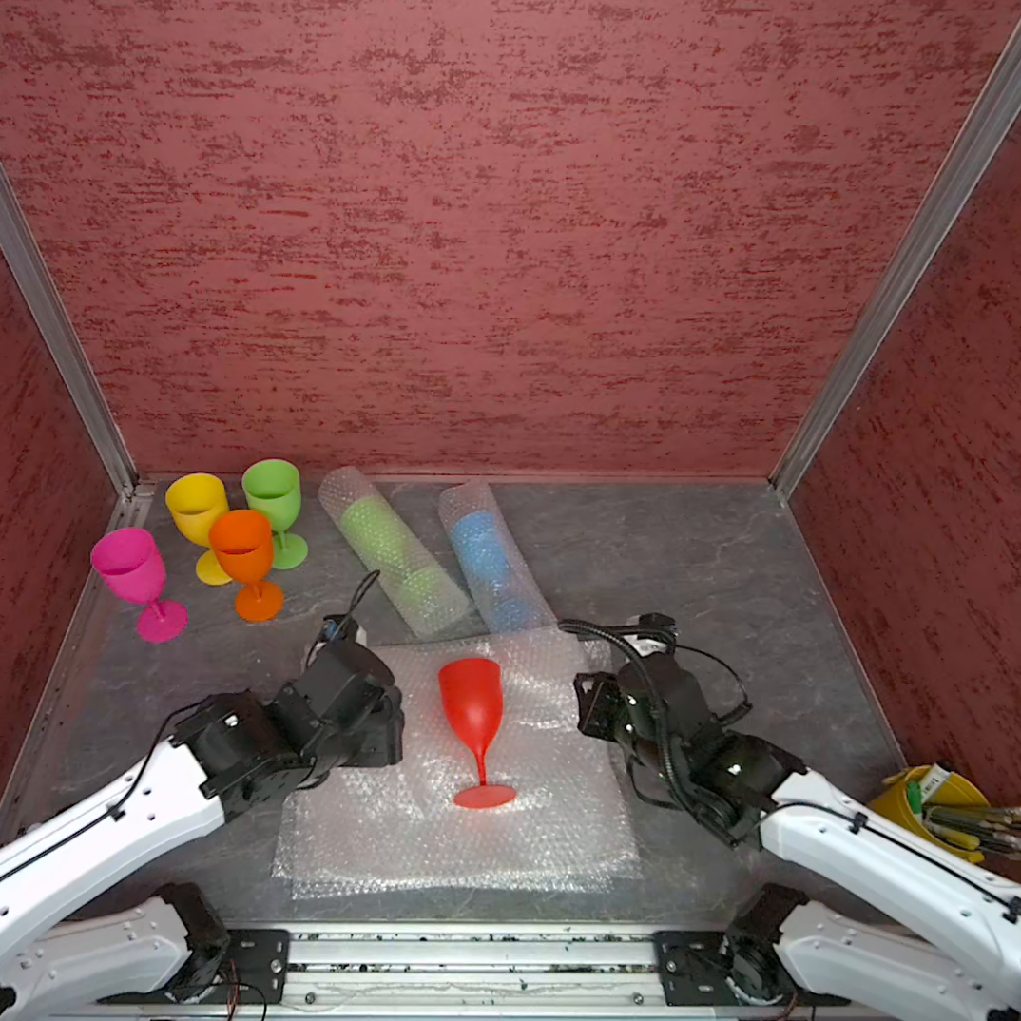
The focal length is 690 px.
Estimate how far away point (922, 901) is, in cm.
47.1
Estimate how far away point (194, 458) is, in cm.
123.9
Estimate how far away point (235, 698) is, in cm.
53.4
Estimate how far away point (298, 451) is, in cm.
121.2
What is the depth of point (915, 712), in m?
0.943
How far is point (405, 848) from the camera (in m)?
0.814
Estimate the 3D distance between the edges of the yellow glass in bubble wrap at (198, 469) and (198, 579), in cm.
19.6
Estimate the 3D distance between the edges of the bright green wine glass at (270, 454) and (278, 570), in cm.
20.2
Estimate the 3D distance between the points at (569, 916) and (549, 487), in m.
0.691
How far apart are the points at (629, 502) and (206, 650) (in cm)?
74.8
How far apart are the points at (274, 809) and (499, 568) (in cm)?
45.0
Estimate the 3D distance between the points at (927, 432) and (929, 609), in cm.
23.9
